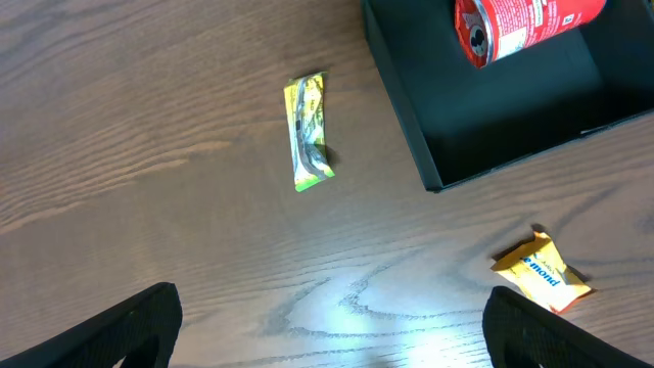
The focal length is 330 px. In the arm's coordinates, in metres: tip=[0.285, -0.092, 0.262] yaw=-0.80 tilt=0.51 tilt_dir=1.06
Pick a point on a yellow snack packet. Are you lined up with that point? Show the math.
Yellow snack packet: pixel (532, 266)
Spot straight below the gripper: (367, 222)
Error right in the picture ~ 0.157 m
Error up in the picture ~ -0.035 m
Picture right, in the arm's axes = (cos(yaw), sin(yaw)) = (cos(-0.80), sin(-0.80)) = (0.697, -0.717)
Picture up, in the arm's axes = (-sin(yaw), cos(yaw)) = (0.717, 0.697)
Move = error right * picture right + error up * picture up = 0.157 * (0.697, -0.717) + (-0.035) * (0.717, 0.697) = (0.084, -0.137) m
Target = tip + move = (0.285, -0.092) + (0.084, -0.137) = (0.369, -0.229) m
Length of the move = sqrt(0.084**2 + (-0.137)**2) = 0.161 m
Lined up (within 0.02 m)? 0.161 >= 0.02, so no
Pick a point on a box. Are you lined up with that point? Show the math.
Box: pixel (484, 117)
Spot straight below the gripper: (367, 222)
Error right in the picture ~ 0.121 m
Error up in the picture ~ 0.111 m
Picture right, in the arm's axes = (cos(yaw), sin(yaw)) = (cos(-0.80), sin(-0.80)) = (0.697, -0.717)
Picture up, in the arm's axes = (-sin(yaw), cos(yaw)) = (0.717, 0.697)
Move = error right * picture right + error up * picture up = 0.121 * (0.697, -0.717) + 0.111 * (0.717, 0.697) = (0.164, -0.009) m
Target = tip + move = (0.285, -0.092) + (0.164, -0.009) = (0.449, -0.101) m
Length of the move = sqrt(0.164**2 + (-0.009)**2) = 0.164 m
Lined up (within 0.02 m)? 0.164 >= 0.02, so no
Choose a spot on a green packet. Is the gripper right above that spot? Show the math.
Green packet: pixel (302, 90)
Spot straight below the gripper: (367, 222)
Error right in the picture ~ -0.066 m
Error up in the picture ~ 0.138 m
Picture right, in the arm's axes = (cos(yaw), sin(yaw)) = (cos(-0.80), sin(-0.80)) = (0.697, -0.717)
Picture up, in the arm's axes = (-sin(yaw), cos(yaw)) = (0.717, 0.697)
Move = error right * picture right + error up * picture up = -0.066 * (0.697, -0.717) + 0.138 * (0.717, 0.697) = (0.053, 0.144) m
Target = tip + move = (0.285, -0.092) + (0.053, 0.144) = (0.338, 0.052) m
Length of the move = sqrt(0.053**2 + 0.144**2) = 0.153 m
Lined up (within 0.02 m)? 0.153 >= 0.02, so no
